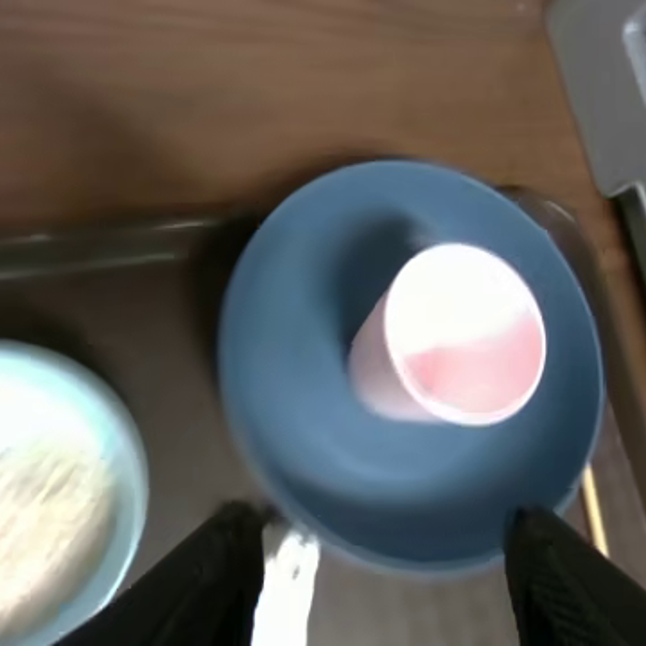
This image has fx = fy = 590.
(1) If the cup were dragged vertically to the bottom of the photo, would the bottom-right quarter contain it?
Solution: yes
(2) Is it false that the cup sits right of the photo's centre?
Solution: no
